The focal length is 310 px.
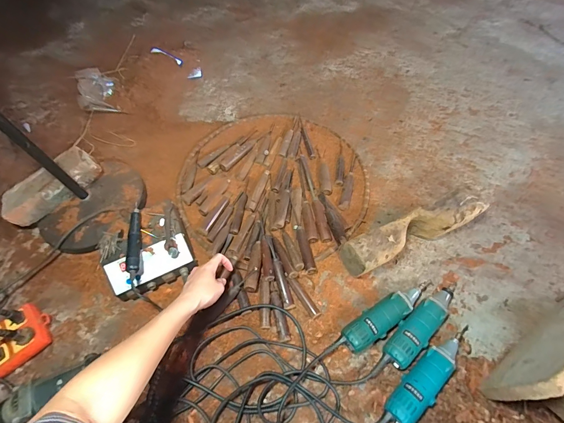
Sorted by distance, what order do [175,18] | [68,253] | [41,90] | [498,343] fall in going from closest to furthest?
[498,343] < [68,253] < [41,90] < [175,18]

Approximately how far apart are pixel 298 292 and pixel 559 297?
549 millimetres

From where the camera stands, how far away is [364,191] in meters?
0.827

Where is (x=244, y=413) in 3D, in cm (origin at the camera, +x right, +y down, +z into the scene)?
(-6.9, 37.4, 57.7)

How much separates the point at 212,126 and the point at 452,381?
905 mm

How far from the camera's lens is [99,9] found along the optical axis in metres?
1.473

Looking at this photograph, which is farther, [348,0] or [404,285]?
[348,0]

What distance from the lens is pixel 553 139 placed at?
919mm

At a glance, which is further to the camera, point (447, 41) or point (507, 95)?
point (447, 41)

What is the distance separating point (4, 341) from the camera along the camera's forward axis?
65.7 cm

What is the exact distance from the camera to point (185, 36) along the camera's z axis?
1.308m

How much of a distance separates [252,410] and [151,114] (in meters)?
0.916

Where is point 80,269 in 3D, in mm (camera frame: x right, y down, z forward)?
(-493, 143, 763)

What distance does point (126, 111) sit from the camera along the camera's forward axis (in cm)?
105.2

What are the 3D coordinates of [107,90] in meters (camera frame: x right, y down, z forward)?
(-0.605, -0.421, 1.081)

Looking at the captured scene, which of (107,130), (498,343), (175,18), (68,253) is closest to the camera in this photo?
(498,343)

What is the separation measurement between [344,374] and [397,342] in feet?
0.395

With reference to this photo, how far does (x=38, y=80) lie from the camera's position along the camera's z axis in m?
1.232

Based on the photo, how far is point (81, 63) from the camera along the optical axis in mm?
1258

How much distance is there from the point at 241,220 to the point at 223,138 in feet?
1.003

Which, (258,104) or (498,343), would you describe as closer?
(498,343)

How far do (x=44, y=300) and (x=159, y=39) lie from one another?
1.077m

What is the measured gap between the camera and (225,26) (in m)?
1.350
